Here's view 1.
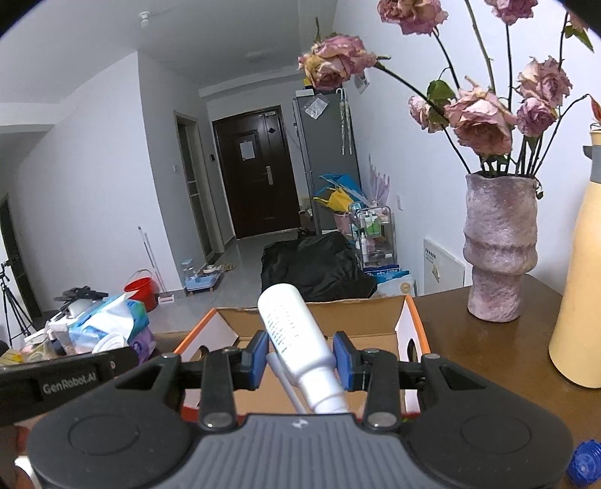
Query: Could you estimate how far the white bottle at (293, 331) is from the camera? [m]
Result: 0.133
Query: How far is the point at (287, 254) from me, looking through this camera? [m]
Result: 1.503
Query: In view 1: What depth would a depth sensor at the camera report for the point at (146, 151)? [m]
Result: 2.208
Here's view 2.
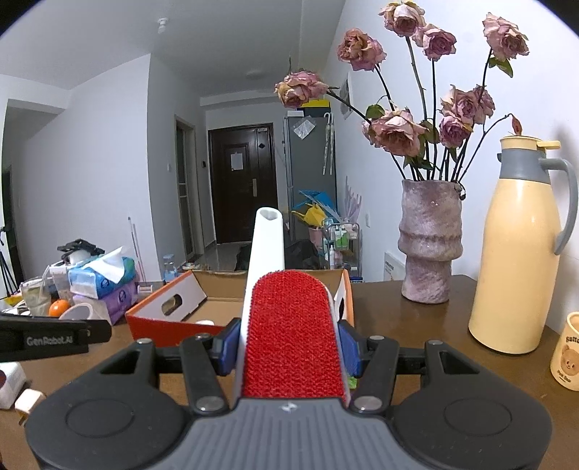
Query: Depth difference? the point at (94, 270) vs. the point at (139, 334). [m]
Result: 0.082
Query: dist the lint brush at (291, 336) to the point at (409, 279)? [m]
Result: 0.458
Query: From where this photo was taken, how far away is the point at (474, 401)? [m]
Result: 0.048
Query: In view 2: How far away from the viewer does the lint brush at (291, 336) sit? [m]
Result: 0.121
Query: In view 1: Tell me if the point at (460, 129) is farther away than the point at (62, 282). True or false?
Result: false
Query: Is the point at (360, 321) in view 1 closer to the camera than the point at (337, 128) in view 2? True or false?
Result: true
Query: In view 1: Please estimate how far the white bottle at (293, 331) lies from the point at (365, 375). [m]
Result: 0.047
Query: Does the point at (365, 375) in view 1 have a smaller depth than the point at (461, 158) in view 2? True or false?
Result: true
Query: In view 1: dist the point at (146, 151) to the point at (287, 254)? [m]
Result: 1.899
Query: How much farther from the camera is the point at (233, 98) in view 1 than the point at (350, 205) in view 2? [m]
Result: 1.572
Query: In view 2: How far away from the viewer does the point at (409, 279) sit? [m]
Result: 0.511
